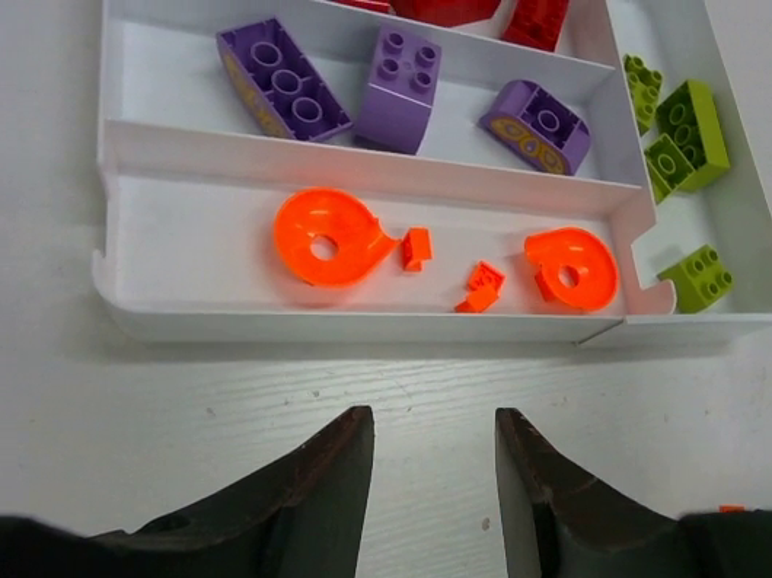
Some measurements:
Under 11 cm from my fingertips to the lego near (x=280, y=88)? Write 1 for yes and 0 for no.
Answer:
0
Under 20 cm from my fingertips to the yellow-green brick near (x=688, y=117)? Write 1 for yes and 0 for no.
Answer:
0
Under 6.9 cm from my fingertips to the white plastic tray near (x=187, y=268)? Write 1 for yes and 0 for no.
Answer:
0
